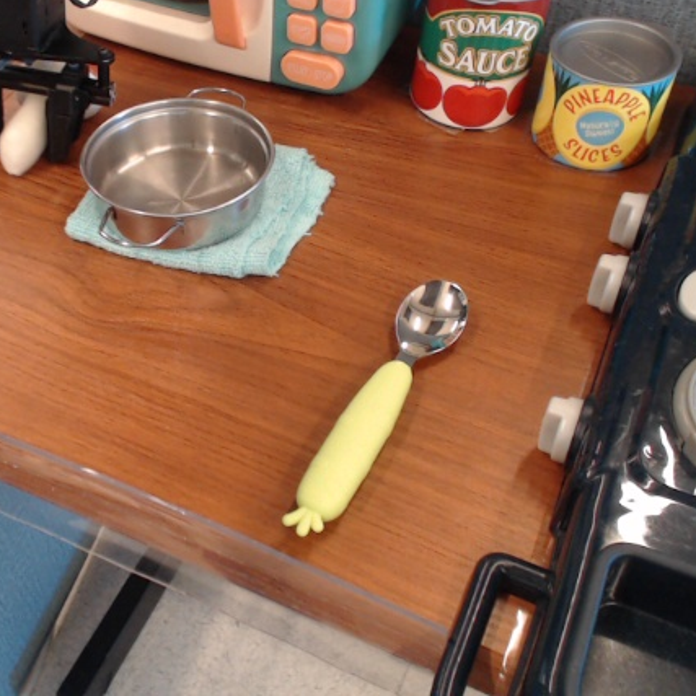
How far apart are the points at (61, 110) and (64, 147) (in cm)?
2.4
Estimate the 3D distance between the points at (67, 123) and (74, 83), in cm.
2.3
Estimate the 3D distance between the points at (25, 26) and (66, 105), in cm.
4.5
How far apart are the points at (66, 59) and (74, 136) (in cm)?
4.4
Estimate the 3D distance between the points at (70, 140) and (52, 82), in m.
0.033
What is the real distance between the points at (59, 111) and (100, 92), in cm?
2.4
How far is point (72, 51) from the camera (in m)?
0.521
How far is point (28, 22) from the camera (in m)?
0.505
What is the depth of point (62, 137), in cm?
54.5
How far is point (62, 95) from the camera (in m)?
0.526
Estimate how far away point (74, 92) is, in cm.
52.4
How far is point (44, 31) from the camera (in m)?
0.520
